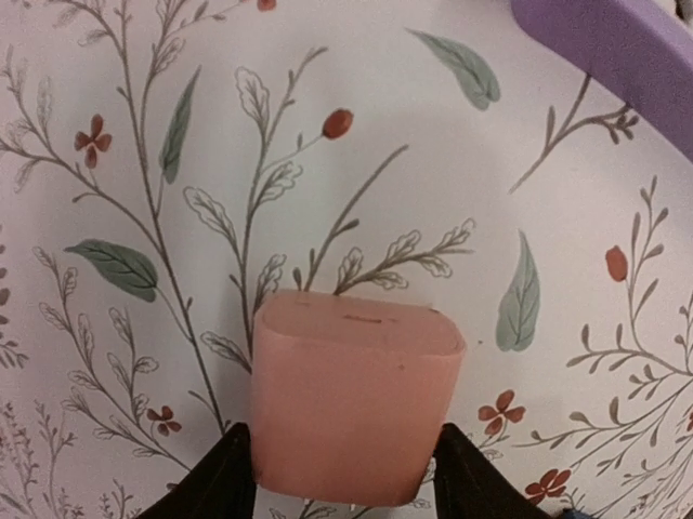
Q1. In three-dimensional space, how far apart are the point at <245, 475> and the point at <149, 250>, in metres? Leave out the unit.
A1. 0.064

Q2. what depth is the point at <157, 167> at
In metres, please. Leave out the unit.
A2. 0.085

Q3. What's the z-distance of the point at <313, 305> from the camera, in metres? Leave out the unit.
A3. 0.080

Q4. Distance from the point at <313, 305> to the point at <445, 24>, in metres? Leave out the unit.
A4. 0.074

